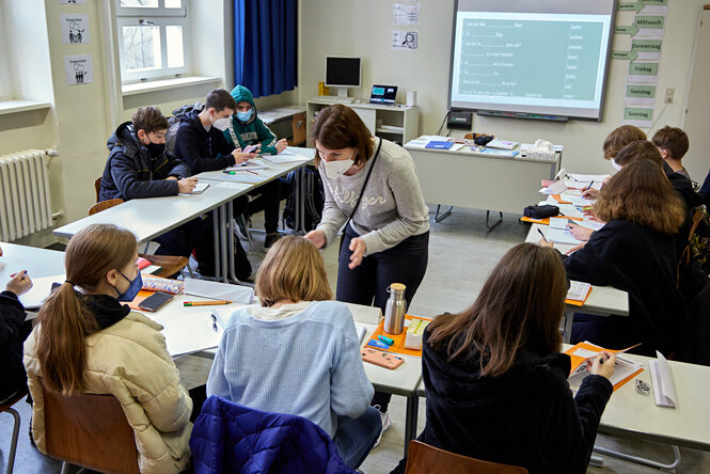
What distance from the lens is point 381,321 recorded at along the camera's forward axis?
2.35 metres

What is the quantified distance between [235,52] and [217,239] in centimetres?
281

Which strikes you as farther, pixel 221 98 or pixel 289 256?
pixel 221 98

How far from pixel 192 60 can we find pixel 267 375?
519 cm

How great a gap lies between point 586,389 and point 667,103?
17.2ft

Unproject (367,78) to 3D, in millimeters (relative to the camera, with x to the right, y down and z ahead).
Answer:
(141, -1742, 7164)

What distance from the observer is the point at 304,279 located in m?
1.74

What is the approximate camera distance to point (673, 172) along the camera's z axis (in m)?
3.69

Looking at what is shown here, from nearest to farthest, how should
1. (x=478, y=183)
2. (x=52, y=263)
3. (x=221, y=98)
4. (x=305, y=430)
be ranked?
(x=305, y=430)
(x=52, y=263)
(x=221, y=98)
(x=478, y=183)

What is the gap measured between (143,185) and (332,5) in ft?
13.6

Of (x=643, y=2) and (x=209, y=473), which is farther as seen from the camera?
(x=643, y=2)

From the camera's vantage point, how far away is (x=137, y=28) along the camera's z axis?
5504 mm

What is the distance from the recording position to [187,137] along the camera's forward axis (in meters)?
4.30

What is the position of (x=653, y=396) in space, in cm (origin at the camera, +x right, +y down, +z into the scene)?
(88, 47, 193)

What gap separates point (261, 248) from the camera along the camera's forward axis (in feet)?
16.9

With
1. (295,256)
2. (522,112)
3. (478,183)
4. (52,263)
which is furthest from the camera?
(522,112)

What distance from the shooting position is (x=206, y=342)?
7.26 feet

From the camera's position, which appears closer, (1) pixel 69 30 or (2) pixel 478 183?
(1) pixel 69 30

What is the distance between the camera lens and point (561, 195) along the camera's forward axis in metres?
4.22

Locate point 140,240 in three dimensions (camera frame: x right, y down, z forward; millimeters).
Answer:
(-1003, 17, 3049)

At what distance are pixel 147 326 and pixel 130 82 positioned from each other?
13.5 feet

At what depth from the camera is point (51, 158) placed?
4520 millimetres

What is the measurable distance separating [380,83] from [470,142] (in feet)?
5.47
